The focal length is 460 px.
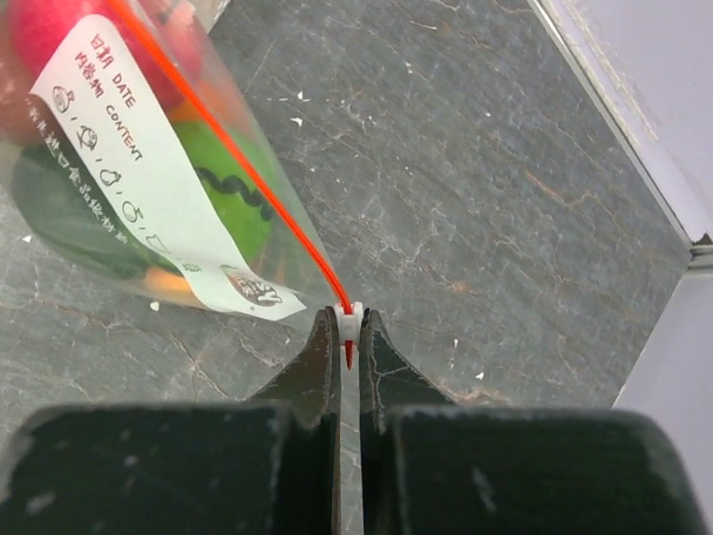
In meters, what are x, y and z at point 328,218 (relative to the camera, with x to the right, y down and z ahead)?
(-0.025, -0.045, 0.422)

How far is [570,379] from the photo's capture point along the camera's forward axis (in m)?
0.536

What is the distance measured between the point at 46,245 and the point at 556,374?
0.516 metres

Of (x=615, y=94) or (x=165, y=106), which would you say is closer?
(x=165, y=106)

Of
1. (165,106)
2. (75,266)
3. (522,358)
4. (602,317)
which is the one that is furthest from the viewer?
(602,317)

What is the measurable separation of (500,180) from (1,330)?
1.554ft

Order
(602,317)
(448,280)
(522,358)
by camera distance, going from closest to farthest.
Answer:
(448,280), (522,358), (602,317)

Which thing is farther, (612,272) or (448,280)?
(612,272)

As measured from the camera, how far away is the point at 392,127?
458 mm

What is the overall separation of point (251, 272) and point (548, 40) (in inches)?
22.02

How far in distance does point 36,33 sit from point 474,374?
0.439 meters

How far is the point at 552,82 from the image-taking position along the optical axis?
22.11 inches

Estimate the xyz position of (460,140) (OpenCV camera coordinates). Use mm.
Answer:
(112, -138, 493)

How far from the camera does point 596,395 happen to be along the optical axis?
0.553m

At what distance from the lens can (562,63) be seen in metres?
0.571

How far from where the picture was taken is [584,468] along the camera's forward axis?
0.103 ft

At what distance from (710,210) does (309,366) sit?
762 mm

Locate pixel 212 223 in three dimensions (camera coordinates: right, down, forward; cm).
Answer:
(-5.3, -1.6, 17.0)

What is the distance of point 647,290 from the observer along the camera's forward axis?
0.609 m

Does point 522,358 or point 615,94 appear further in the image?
point 615,94

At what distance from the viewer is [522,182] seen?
1.729 ft

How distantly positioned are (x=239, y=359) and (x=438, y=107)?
12.76 inches

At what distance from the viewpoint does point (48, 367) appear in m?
0.323
